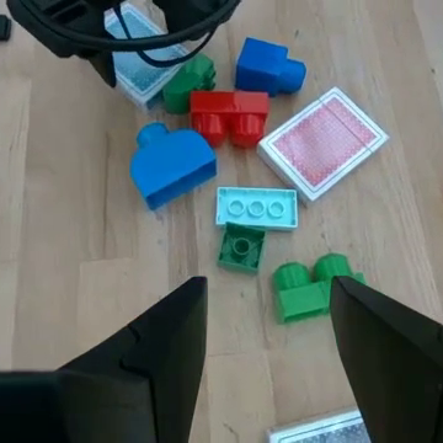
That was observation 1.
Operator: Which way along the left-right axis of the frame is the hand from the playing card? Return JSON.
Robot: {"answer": "left"}
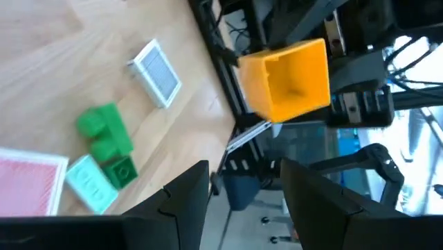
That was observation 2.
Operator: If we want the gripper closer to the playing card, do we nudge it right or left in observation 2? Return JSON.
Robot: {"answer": "left"}
